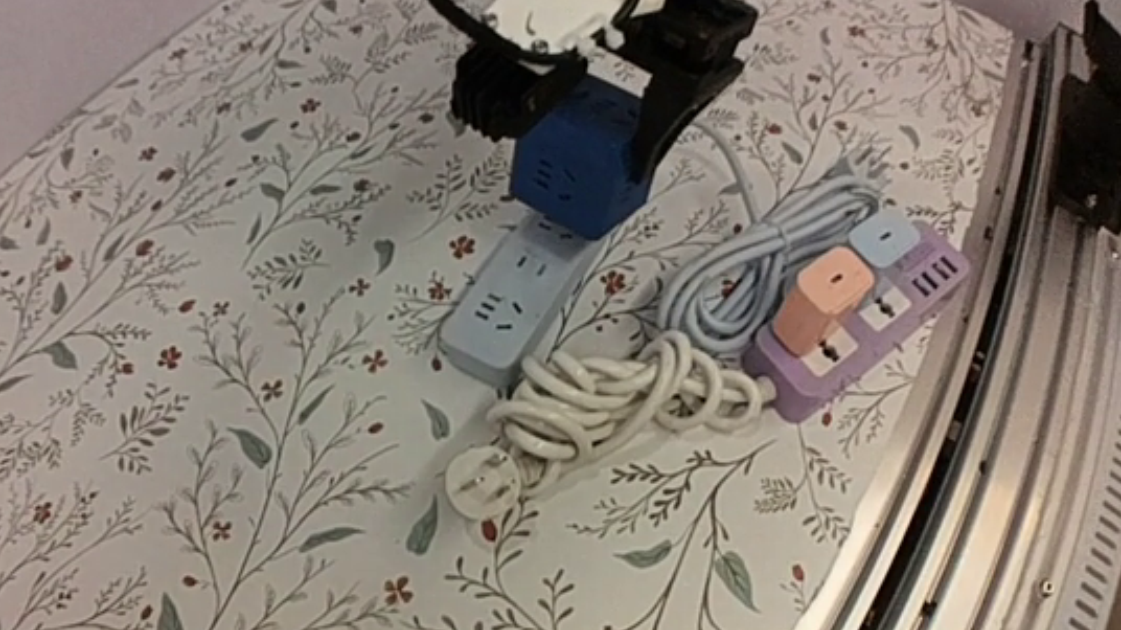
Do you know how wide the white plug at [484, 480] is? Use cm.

3.5 centimetres.

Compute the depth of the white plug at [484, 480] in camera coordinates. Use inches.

12.3 inches.

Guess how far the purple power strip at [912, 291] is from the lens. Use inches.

13.8 inches.

